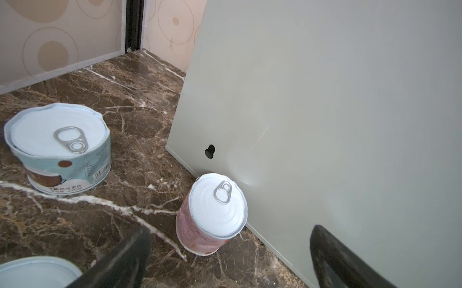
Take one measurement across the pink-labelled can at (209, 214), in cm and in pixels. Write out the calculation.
Physical span ≈ 6.9 cm
Opposite edges: (184, 200), (239, 232)
Span in pixels = √((239 − 184)² + (232 − 200)²) = 64 px
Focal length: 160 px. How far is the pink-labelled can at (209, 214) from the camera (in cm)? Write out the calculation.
Depth = focal length × physical span / span in pixels = 160 × 6.9 / 64 = 17.2 cm
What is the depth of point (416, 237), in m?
0.14
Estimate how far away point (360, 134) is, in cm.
13.4
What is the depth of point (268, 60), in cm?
14.6
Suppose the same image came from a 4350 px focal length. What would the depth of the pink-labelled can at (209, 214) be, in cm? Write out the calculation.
Depth = focal length × physical span / span in pixels = 4350 × 6.9 / 64 = 469.0 cm
